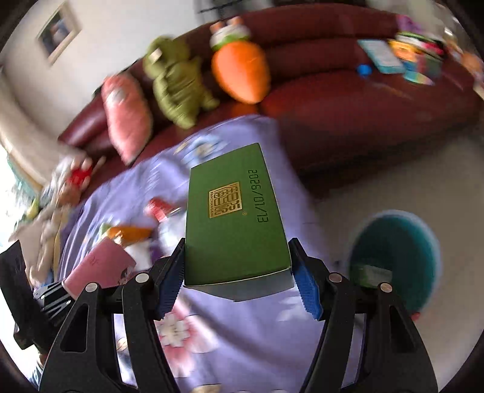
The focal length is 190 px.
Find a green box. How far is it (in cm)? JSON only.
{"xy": [233, 215], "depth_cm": 10.3}
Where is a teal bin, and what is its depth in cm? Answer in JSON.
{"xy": [393, 260], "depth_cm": 32.7}
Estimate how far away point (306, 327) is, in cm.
18.8
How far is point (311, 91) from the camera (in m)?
0.66
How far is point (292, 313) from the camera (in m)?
0.21
